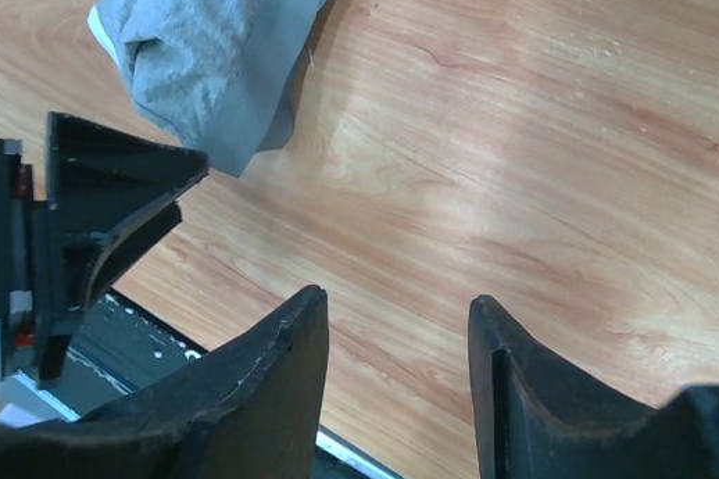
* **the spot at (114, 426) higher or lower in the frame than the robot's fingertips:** lower
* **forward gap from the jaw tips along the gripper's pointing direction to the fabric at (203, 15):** 25.3 cm
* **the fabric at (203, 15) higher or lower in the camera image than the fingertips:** higher
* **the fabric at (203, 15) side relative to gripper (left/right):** left
